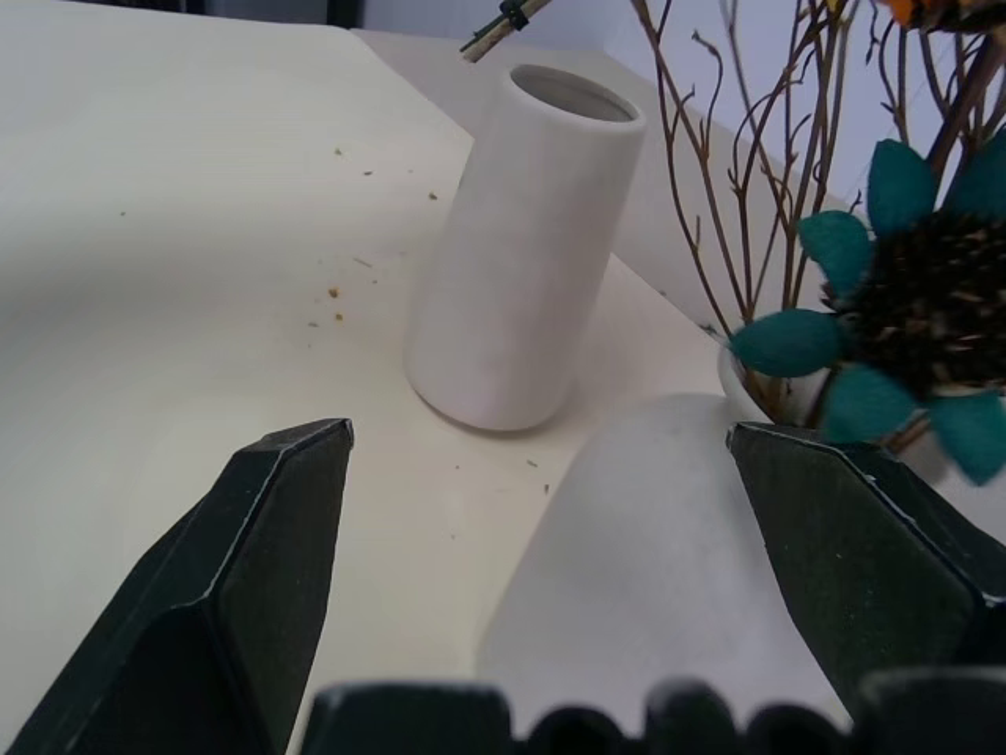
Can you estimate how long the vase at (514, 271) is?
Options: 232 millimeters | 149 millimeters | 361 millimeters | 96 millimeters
149 millimeters
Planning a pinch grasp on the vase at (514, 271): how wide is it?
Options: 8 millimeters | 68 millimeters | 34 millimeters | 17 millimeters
68 millimeters
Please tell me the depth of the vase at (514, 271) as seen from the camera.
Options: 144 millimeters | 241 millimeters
241 millimeters
